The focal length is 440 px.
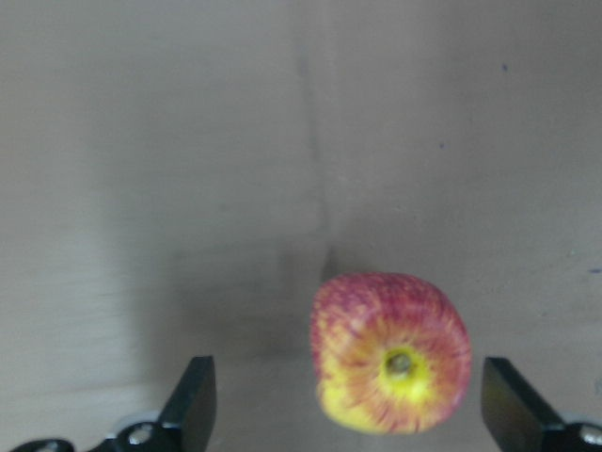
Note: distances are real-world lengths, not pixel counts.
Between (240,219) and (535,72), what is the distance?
0.168 metres

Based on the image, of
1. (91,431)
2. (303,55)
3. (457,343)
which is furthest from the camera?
(91,431)

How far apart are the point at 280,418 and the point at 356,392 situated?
0.291ft

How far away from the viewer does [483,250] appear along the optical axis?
231mm

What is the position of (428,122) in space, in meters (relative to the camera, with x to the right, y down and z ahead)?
(0.061, -0.052, 0.224)

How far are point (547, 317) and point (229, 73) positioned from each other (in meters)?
0.210

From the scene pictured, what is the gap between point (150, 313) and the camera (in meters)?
0.233

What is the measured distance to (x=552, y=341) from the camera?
23.7 cm

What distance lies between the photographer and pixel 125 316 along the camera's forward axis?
9.17 inches

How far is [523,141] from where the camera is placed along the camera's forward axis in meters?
0.225

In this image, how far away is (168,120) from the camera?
0.729 feet

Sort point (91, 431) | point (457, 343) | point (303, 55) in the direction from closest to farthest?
1. point (457, 343)
2. point (303, 55)
3. point (91, 431)

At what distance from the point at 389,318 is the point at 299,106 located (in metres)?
0.116

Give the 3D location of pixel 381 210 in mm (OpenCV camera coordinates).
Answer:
(38, -8, 228)

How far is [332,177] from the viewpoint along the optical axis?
0.226 meters

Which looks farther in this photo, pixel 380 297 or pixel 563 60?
pixel 563 60

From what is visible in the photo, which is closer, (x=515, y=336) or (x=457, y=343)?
(x=457, y=343)

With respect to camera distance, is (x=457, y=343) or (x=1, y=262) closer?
(x=457, y=343)

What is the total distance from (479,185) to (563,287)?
7.2 cm

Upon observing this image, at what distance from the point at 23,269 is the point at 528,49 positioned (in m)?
0.283

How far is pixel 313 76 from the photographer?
0.220 meters

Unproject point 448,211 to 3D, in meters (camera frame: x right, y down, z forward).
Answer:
(0.072, -0.007, 0.229)

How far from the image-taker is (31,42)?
217 mm
